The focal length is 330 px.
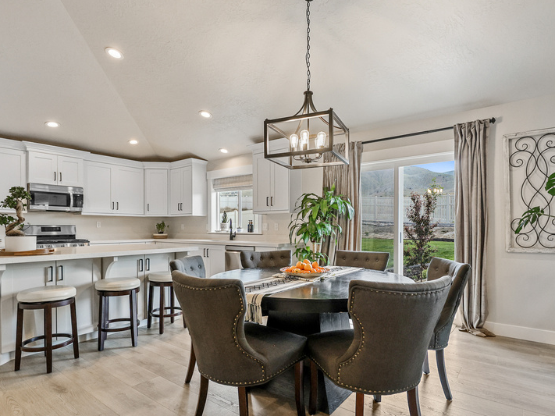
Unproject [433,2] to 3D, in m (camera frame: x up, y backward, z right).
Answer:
(1.57, -2.68, 1.21)

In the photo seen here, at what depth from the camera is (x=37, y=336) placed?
9.33 feet

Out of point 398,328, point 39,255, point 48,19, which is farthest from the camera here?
point 48,19

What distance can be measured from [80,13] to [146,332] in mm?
3330

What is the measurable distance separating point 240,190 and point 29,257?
376cm

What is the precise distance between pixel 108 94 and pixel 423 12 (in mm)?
3961

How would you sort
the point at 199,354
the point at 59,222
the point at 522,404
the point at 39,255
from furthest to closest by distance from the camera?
the point at 59,222
the point at 39,255
the point at 522,404
the point at 199,354

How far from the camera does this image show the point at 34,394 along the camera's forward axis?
7.21 ft

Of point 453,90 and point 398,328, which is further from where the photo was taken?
point 453,90

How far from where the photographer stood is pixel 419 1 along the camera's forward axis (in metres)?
2.68

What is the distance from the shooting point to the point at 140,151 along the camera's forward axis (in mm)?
6281

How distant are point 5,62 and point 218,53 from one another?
2.37 meters

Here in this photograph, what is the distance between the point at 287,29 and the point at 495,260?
3165mm

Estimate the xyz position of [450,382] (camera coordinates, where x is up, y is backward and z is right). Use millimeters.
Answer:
(-1291, -2405, 1281)

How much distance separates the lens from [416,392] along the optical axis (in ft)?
5.33

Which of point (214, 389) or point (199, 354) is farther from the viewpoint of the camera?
point (214, 389)

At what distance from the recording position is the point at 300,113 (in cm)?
228

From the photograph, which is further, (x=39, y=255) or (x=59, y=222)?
(x=59, y=222)

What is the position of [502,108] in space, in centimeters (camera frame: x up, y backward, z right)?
(103, -358, 236)

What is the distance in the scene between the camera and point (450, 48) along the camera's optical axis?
305 centimetres

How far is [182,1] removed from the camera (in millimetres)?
3062

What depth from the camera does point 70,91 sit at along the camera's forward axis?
439cm

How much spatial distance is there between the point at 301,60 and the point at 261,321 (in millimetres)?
2856
